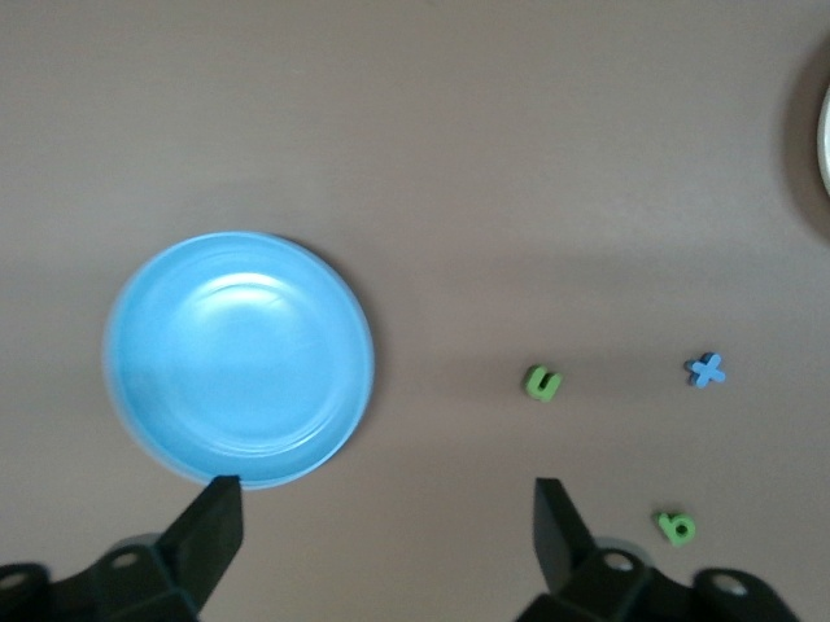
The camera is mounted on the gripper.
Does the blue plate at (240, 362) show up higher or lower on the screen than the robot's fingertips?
The blue plate at (240, 362) is higher in the image.

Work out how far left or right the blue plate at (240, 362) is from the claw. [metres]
0.131 m left, more or less.

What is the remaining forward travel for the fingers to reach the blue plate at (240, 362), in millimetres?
233 mm.

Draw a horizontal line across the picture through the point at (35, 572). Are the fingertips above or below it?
The fingertips appear above the point at (35, 572) in the picture.

